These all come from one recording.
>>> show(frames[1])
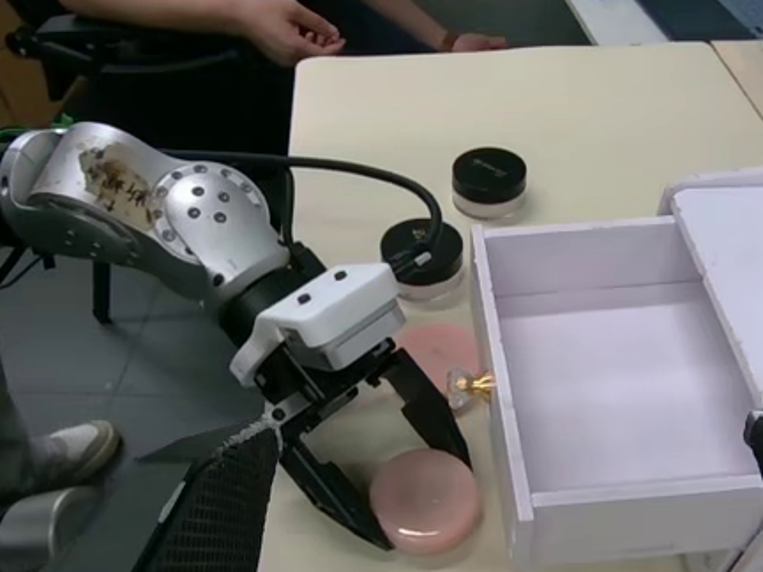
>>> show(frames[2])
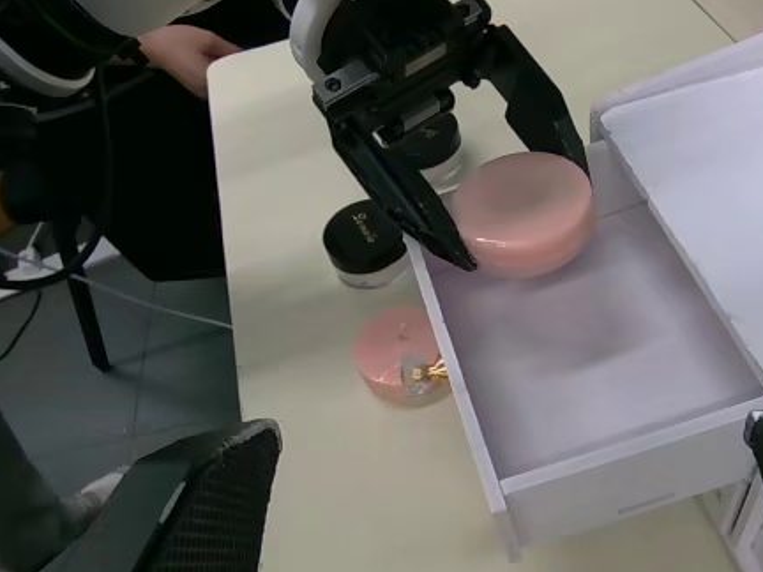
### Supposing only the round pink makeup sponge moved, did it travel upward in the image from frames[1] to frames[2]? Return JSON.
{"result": "yes"}

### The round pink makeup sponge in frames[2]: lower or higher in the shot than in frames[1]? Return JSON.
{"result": "higher"}

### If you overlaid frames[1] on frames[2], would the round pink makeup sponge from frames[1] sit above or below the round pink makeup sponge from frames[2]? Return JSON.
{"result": "below"}

